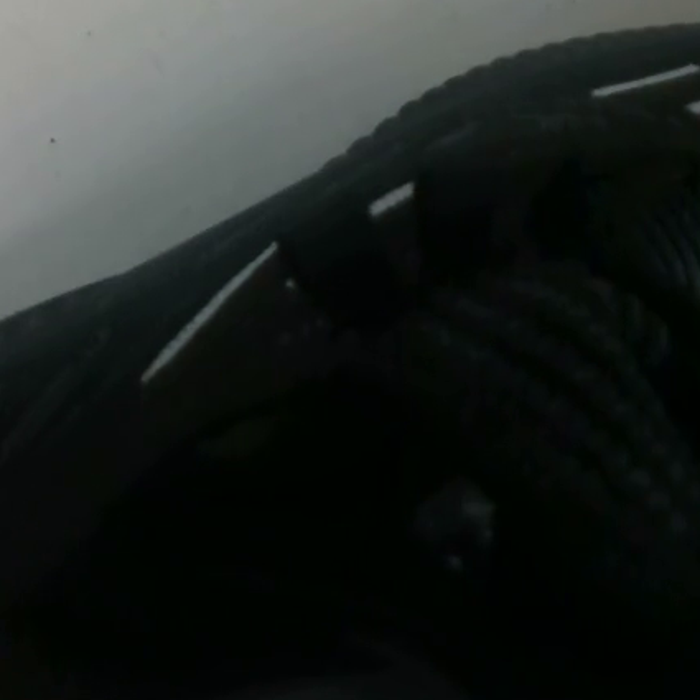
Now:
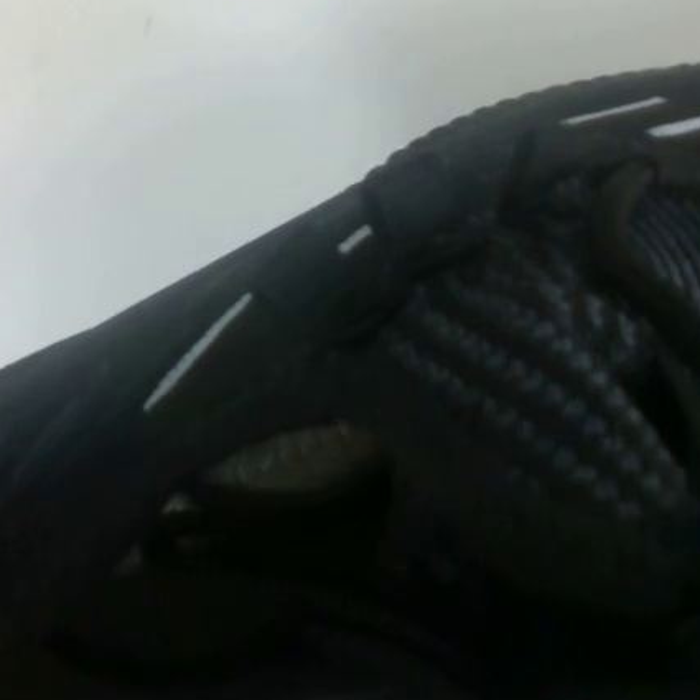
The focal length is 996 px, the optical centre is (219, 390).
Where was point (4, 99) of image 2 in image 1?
out of view
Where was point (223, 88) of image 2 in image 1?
out of view
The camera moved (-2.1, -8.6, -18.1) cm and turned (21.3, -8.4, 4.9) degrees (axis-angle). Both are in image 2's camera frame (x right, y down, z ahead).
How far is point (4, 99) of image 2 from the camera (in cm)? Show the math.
In image 1: out of view, so can't triangulate
Depth by eye ≈ 49.3 cm
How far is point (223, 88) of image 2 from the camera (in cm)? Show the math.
In image 1: out of view, so can't triangulate
Depth by eye ≈ 53.0 cm
